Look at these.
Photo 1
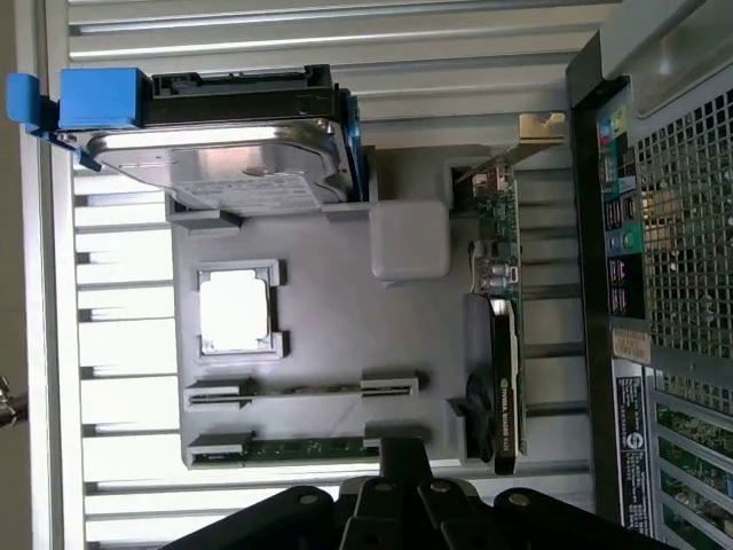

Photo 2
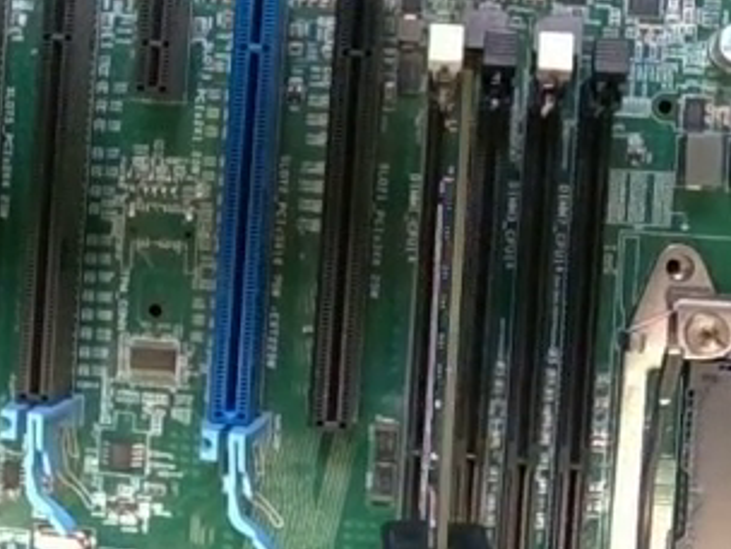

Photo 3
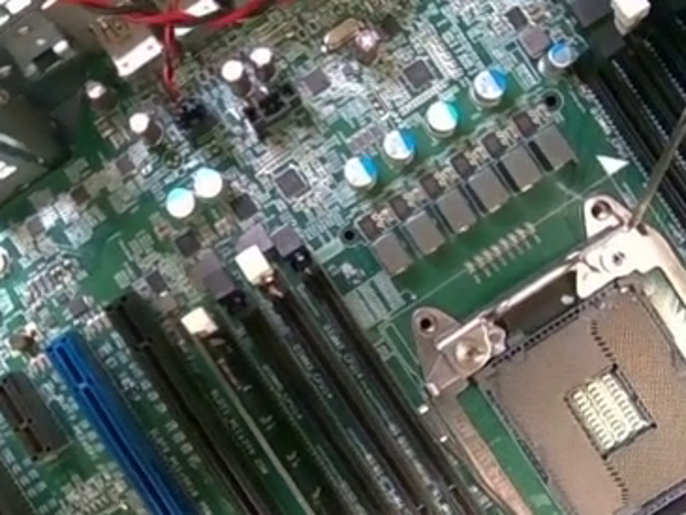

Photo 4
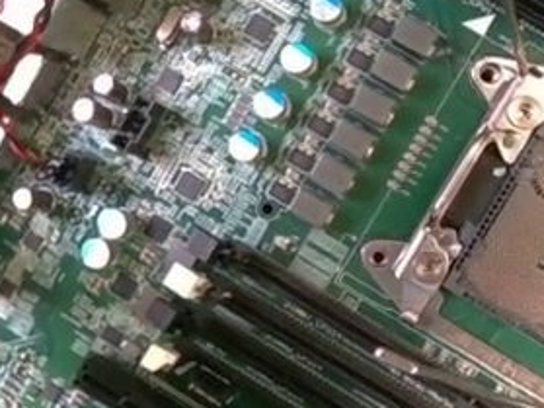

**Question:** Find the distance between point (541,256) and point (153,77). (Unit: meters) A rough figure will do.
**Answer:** Around 0.12 metres.

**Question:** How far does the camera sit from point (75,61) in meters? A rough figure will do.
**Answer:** 0.22 metres or so.

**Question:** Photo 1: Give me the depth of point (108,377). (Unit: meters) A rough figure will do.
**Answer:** It's roughly 0.31 metres from the lens.

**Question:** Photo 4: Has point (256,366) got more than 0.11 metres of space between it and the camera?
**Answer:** yes

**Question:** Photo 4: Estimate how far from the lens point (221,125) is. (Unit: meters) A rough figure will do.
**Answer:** Around 0.21 metres.

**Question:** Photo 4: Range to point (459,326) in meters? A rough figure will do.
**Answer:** Roughly 0.20 metres from the viewpoint.

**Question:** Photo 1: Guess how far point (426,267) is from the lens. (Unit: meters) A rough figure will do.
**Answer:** Close to 0.16 metres.

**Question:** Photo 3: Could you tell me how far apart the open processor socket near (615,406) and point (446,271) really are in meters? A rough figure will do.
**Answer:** Roughly 0.06 metres.

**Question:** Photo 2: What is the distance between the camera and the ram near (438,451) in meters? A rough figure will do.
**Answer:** About 0.20 metres.

